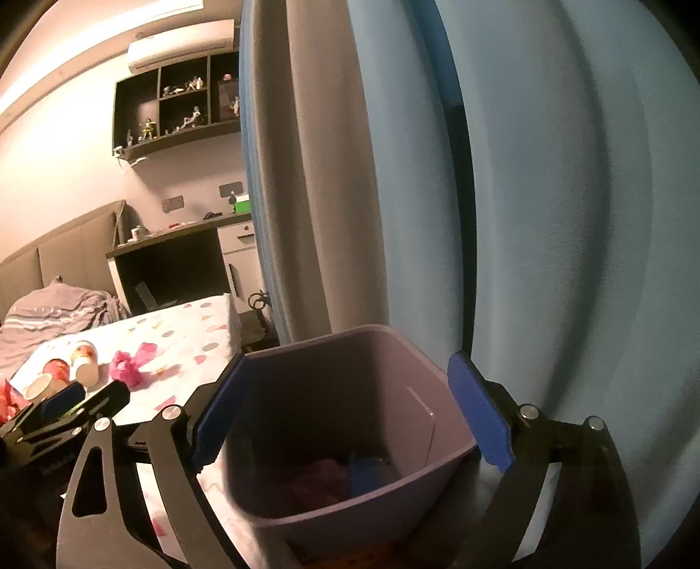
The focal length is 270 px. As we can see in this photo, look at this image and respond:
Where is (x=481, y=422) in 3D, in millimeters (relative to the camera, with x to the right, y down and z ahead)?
(45, 45, 75)

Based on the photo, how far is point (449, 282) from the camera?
21.8 centimetres

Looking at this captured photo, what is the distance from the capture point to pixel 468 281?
211mm

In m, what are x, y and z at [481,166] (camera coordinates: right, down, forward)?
(0.089, -0.080, 0.152)

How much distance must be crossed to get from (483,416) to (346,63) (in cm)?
37.3

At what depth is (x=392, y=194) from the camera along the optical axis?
0.862 ft

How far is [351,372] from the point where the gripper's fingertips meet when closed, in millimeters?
251

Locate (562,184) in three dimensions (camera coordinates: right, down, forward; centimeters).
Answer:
(11.1, -5.3, 9.9)

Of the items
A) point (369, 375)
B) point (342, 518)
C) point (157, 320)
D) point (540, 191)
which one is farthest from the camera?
point (157, 320)

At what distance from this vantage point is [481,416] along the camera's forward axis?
0.075 meters

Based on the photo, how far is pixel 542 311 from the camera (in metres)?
0.130

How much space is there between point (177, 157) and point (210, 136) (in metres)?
0.280

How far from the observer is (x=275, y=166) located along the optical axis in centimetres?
40.2

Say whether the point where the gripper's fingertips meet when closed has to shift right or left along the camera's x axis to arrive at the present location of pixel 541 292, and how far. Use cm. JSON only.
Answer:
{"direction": "right", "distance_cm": 11.2}

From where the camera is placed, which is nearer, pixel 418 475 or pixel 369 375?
pixel 418 475

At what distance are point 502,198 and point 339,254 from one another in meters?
0.250

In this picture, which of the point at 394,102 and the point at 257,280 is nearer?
the point at 394,102

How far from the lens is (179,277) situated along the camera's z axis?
4.804 feet

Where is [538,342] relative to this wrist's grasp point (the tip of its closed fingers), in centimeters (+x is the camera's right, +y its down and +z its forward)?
(11.7, -0.2, 0.6)

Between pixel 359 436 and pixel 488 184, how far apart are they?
407mm

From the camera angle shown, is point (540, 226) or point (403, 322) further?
point (403, 322)

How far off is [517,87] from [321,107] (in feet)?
0.848

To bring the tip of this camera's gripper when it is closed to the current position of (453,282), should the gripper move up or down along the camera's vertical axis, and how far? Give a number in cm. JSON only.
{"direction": "up", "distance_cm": 4.0}

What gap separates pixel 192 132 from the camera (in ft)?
4.374

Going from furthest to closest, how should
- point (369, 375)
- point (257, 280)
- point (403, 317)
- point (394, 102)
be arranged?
1. point (257, 280)
2. point (369, 375)
3. point (403, 317)
4. point (394, 102)

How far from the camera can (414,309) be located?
0.287m

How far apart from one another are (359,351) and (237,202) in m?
1.551
